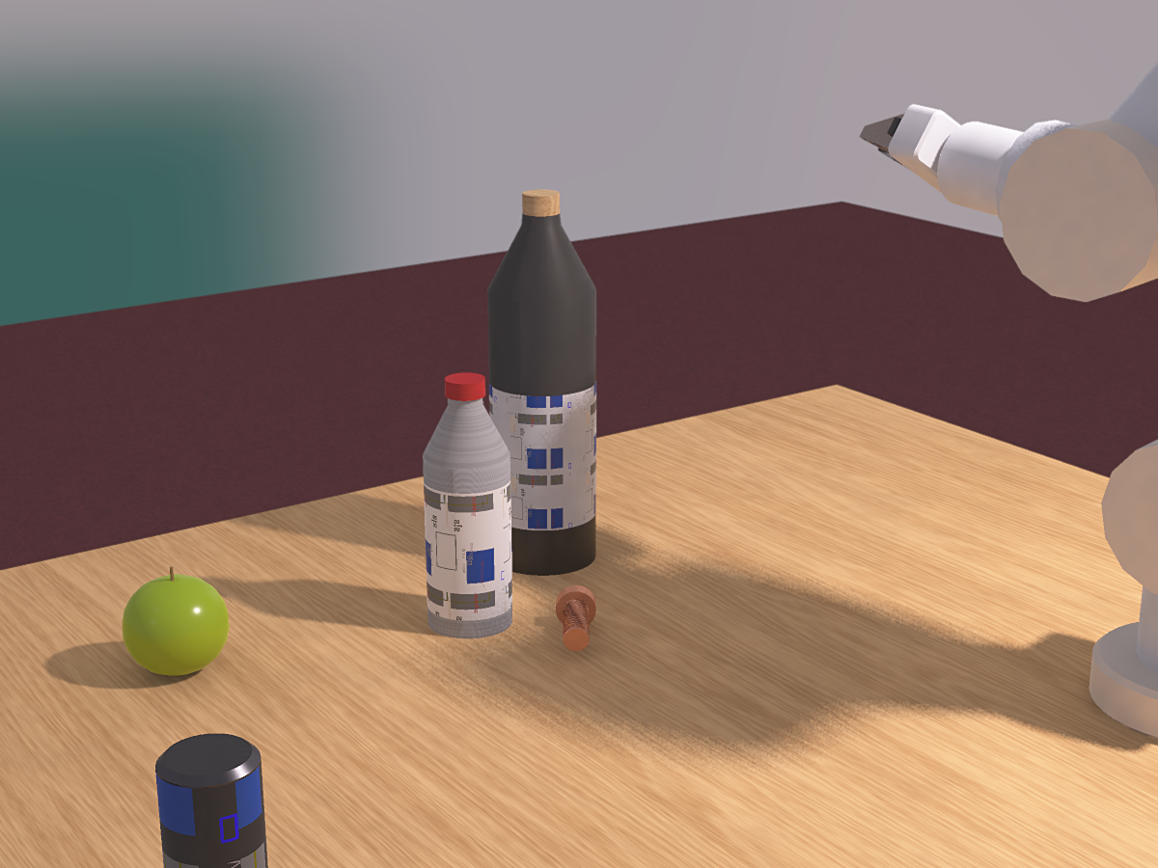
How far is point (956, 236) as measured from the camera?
6745 millimetres

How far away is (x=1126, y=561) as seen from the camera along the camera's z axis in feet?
3.959

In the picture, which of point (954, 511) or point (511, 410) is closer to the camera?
point (511, 410)

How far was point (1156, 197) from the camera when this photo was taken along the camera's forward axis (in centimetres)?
107.8

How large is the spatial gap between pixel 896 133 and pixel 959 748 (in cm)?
42.5

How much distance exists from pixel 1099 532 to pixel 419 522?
600mm

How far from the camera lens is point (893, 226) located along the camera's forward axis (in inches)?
273.00

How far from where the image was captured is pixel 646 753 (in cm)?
119.6

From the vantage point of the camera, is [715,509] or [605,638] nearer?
[605,638]

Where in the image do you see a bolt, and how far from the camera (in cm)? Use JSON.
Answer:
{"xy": [575, 615], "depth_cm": 134.9}

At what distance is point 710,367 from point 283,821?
401.6cm

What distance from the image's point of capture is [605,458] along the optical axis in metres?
1.769

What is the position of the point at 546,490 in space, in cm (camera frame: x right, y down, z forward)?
(-2.6, 4.6, 146.3)

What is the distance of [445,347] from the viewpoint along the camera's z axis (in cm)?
527.8

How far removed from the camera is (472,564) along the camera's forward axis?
135.0cm

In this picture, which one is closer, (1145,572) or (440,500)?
(1145,572)

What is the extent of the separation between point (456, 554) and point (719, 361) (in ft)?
12.566

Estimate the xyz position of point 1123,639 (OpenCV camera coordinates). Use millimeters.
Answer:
(388, 147, 1282)
